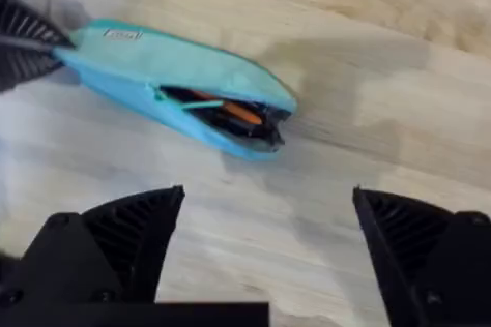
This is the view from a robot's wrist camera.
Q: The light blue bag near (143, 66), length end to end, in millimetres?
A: around 209 mm
